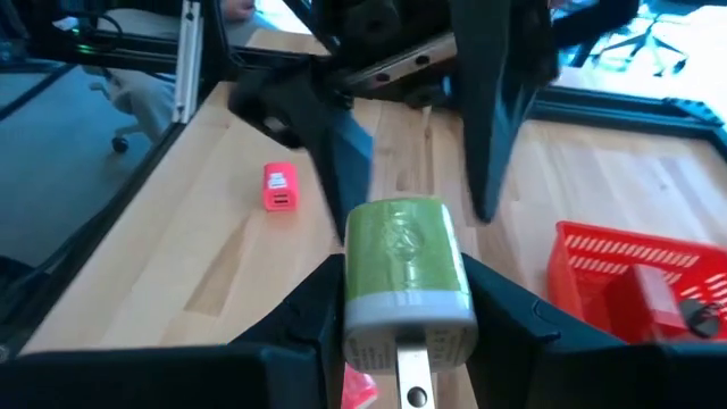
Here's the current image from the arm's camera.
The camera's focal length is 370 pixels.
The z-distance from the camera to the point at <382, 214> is 0.095 meters.
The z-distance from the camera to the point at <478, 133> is 0.128 meters.
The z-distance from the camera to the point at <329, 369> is 0.072 meters.
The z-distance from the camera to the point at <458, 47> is 0.133 meters.
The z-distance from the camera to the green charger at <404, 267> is 0.084 meters.
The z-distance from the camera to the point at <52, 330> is 0.286 meters.
